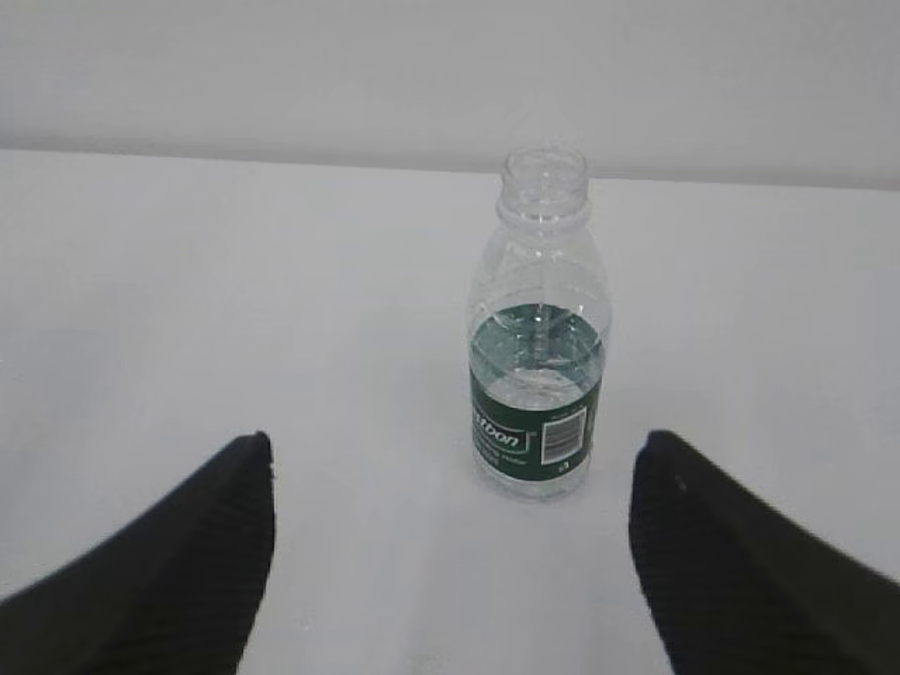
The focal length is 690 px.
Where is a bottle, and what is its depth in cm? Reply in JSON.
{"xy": [540, 346], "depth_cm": 26.3}
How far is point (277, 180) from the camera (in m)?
0.555
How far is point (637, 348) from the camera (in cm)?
40.2
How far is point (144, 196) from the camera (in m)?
0.549
